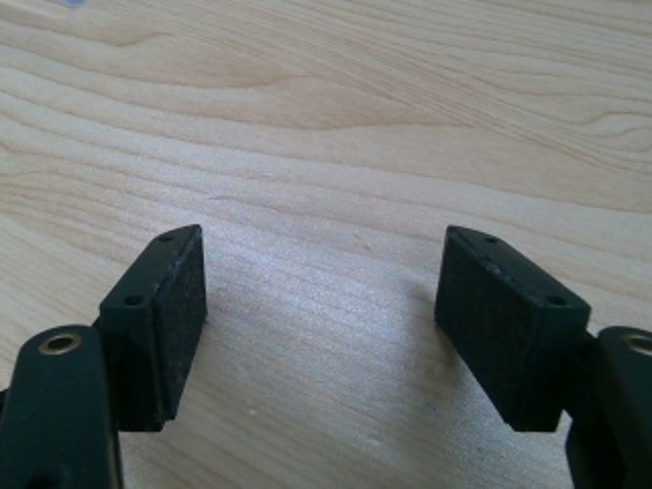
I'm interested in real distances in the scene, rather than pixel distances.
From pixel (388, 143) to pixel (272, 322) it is 6.5 centimeters.
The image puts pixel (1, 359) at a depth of 9.5 centimeters.
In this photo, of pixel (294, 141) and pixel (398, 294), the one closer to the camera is pixel (398, 294).
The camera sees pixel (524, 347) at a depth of 6.9 centimeters.
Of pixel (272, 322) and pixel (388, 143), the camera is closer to pixel (272, 322).
